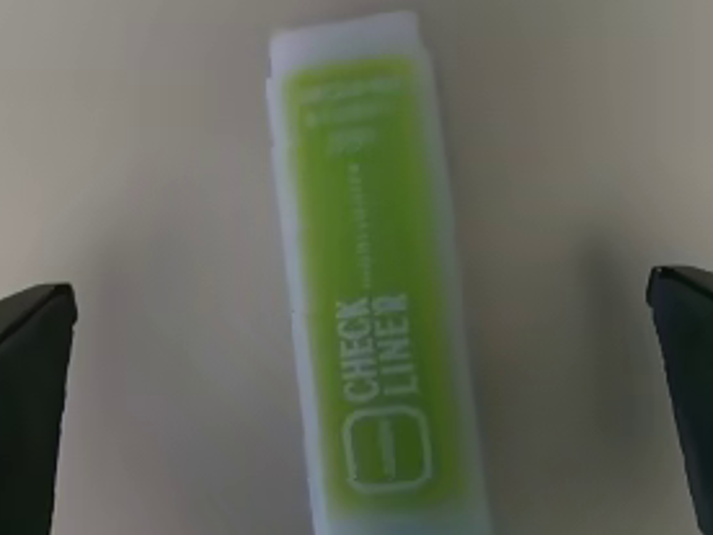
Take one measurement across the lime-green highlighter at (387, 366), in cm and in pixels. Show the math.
Actual size ≈ 2.4 cm
Edge pixels: (298, 379), (467, 356)
Size in pixels = √((467 - 298)² + (379 - 356)²) = 171 px
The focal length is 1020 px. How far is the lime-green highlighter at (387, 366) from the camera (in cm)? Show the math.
Depth = focal length · actual size / size in pixels = 1020 · 2.4 / 171 = 14.3 cm
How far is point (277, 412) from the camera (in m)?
0.16
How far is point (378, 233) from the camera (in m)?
0.14
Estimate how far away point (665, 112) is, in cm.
15.2
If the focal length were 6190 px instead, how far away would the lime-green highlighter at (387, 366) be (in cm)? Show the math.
Depth = focal length · actual size / size in pixels = 6190 · 2.4 / 171 = 86.9 cm
